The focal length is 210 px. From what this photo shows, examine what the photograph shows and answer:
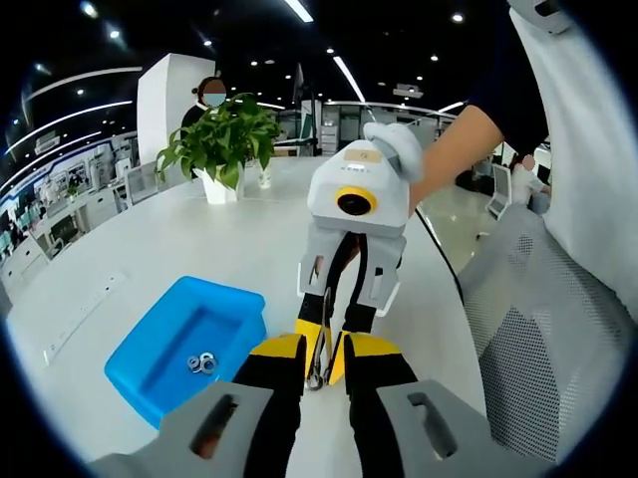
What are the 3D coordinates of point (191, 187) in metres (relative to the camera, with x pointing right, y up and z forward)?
(-0.651, 0.263, 0.880)

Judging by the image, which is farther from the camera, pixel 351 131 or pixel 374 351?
pixel 351 131

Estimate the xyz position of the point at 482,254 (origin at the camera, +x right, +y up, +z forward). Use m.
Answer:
(0.252, -0.022, 0.261)

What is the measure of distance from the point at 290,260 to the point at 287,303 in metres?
0.099

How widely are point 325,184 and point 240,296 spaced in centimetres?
14.6

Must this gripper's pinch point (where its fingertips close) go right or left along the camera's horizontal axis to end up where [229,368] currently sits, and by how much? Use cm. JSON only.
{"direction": "left", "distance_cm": 8.0}

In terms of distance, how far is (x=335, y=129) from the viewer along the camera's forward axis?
5299 mm

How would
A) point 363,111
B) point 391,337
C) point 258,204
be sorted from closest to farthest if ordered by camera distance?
point 391,337 → point 258,204 → point 363,111

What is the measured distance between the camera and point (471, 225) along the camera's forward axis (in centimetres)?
244.7

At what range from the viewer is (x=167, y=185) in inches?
85.58

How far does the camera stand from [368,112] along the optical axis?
4.949 metres

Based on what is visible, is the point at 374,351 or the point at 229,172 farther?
the point at 229,172

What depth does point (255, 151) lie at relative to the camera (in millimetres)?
521

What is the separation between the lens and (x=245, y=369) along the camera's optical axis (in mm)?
70

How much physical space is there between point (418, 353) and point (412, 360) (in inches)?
0.52

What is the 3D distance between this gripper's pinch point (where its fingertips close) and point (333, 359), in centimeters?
4.0

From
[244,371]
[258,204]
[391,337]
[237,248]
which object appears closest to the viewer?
[244,371]

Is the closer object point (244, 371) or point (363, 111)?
point (244, 371)

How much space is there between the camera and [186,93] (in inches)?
81.56

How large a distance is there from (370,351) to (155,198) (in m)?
1.096

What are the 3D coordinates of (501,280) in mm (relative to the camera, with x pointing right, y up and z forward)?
(254, -57, 214)

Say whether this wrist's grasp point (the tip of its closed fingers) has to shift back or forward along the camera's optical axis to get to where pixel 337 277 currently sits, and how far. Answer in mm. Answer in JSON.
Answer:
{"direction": "forward", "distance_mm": 62}

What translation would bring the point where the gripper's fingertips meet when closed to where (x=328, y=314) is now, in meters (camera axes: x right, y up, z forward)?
(0.001, 0.001, 0.043)

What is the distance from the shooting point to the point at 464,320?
0.218m

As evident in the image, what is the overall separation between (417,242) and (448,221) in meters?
2.654

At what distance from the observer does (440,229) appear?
231.3 centimetres

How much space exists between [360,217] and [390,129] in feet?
0.226
